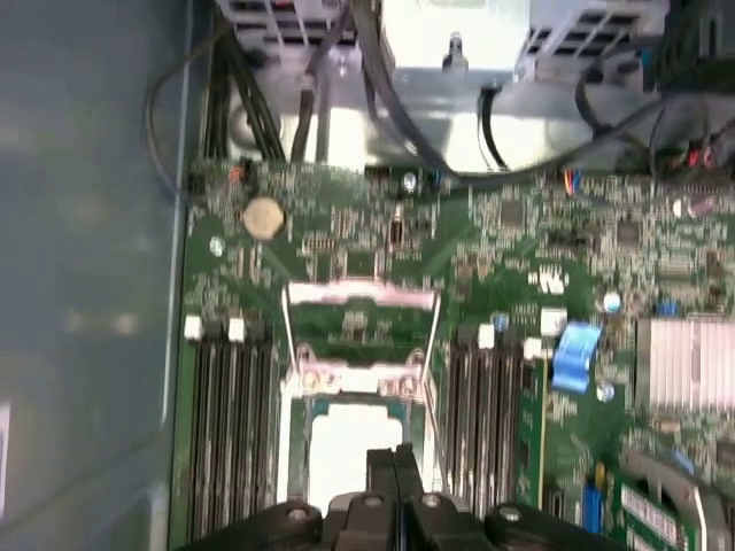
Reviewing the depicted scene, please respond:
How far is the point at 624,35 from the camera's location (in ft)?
0.697

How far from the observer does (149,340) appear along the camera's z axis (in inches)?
7.94

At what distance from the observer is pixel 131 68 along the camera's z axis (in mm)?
175

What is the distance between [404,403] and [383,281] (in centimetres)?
6.0

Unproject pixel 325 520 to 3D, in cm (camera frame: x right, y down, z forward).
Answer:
(-0.9, 5.3, 10.0)

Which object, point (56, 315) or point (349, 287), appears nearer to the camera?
point (56, 315)

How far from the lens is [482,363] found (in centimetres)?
21.8

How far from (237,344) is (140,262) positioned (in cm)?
5.9

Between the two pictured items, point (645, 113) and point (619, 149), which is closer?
point (645, 113)

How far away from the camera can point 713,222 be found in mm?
224

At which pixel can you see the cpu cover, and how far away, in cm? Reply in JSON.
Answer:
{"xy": [362, 323], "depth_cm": 22.5}

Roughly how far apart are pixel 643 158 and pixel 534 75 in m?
0.071

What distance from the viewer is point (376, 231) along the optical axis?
0.227 metres

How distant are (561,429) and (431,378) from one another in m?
0.069

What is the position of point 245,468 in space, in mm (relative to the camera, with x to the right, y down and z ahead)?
(-58, 92, 221)

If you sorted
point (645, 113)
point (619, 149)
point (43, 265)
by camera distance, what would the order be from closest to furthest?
1. point (43, 265)
2. point (645, 113)
3. point (619, 149)

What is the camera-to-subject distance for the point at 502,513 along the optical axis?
0.336 feet

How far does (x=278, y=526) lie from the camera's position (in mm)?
93
